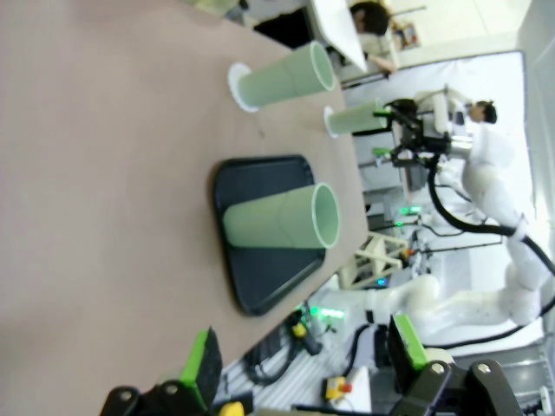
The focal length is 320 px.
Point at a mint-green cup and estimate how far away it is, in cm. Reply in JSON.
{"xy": [297, 218], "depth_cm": 39.3}
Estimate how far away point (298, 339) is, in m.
0.865
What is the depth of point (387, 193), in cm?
260.5
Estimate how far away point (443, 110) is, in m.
0.517
